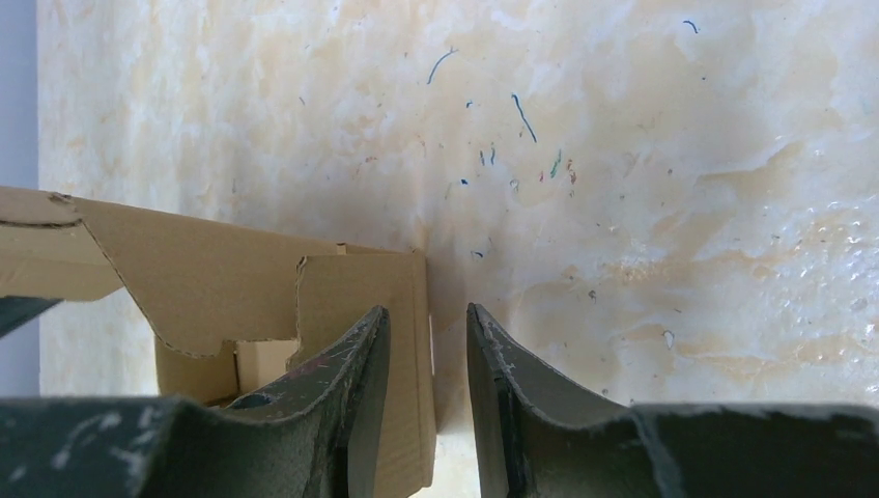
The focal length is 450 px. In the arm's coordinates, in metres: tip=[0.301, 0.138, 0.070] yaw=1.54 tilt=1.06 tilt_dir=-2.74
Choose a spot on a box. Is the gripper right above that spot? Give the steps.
Box: at (301, 279)
Where the gripper would land: (507, 305)
Error right in the image: about -0.017 m
Error up in the image: about 0.011 m
Image right, in the arm's axes = (cos(yaw), sin(yaw)) = (cos(1.54), sin(1.54)) = (0.031, 1.000)
Image up, in the arm's axes = (-sin(yaw), cos(yaw)) = (-1.000, 0.031)
Move = error right * image right + error up * image up = -0.017 * (0.031, 1.000) + 0.011 * (-1.000, 0.031) = (-0.012, -0.017) m
Target = tip + move = (0.301, 0.138) + (-0.012, -0.017) = (0.289, 0.121) m
Length of the move = sqrt((-0.012)^2 + (-0.017)^2) = 0.021 m
Lined up (within 0.02 m)? 0.021 >= 0.02, so no
